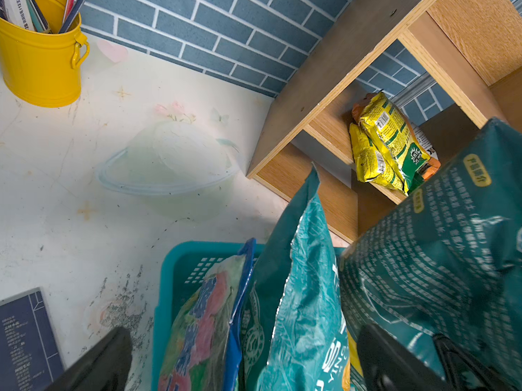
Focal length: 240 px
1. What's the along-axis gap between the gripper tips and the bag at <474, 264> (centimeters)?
Approx. 6.6 cm
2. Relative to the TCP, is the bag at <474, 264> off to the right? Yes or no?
Yes
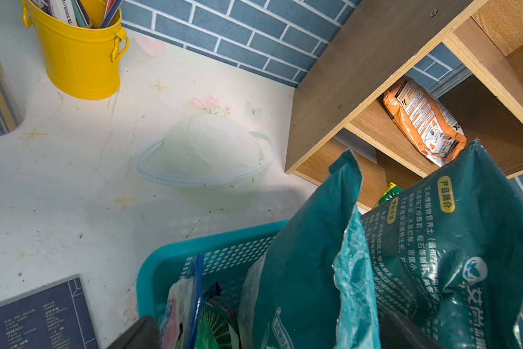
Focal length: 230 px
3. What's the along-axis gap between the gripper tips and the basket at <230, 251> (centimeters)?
Approx. 16.2 cm
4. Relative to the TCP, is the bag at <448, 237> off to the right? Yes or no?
Yes
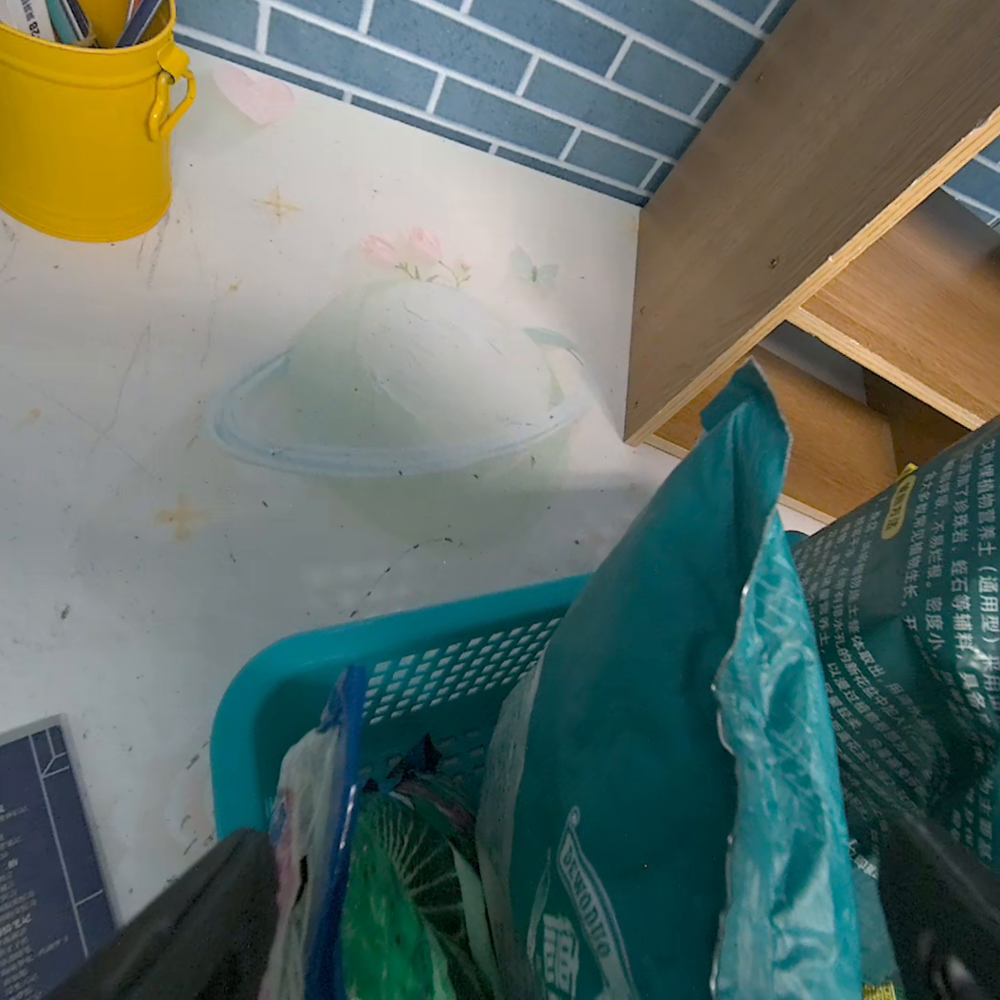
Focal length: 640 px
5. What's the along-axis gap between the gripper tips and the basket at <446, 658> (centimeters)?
Approx. 16.1 cm
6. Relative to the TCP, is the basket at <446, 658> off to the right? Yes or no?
No
